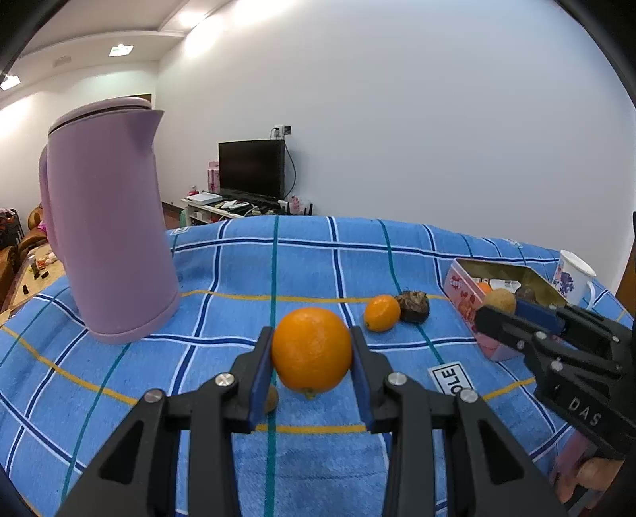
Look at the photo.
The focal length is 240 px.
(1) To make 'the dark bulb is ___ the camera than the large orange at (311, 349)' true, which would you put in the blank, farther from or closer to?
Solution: Farther from.
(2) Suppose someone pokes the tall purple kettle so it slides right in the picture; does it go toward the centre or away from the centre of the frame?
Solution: Toward the centre.
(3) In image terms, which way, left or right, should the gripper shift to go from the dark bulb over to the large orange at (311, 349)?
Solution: Left.
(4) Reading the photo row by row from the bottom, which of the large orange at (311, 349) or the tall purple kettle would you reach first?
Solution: The large orange.
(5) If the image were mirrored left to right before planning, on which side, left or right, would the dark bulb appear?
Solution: Left.
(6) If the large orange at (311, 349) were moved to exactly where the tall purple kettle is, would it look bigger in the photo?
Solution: No.
